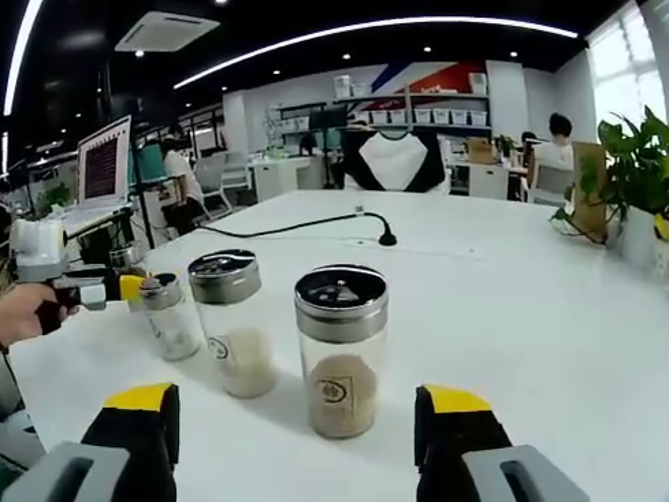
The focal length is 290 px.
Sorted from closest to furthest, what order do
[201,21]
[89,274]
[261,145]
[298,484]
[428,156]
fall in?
1. [298,484]
2. [89,274]
3. [428,156]
4. [201,21]
5. [261,145]

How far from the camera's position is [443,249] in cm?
51.6

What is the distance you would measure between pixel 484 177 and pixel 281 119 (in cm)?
440.2

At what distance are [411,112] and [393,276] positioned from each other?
4.809m

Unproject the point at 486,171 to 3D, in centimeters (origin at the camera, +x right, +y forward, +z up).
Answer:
(143.7, 236.8, 73.7)

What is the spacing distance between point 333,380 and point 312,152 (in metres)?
5.206

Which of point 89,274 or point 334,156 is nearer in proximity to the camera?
point 89,274

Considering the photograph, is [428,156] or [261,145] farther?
[261,145]

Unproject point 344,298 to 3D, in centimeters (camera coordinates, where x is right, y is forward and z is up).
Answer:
(0.5, 14.9, -2.5)

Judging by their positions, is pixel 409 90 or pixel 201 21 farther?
pixel 409 90

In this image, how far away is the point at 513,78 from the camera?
351.8cm

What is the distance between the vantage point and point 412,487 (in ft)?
0.451

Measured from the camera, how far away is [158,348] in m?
0.277

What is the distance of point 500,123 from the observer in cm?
383.9

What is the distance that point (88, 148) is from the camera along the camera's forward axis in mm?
613

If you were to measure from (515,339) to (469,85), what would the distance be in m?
5.239

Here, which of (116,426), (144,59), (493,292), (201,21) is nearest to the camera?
(116,426)

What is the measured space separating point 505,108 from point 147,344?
17.215ft

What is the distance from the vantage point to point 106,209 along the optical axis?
56.9 centimetres

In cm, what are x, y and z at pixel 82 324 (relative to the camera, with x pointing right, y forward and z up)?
(-37.8, 30.4, -11.2)

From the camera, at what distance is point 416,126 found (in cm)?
442.6

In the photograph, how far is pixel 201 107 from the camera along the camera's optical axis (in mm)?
5349

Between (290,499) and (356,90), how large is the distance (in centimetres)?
561.1
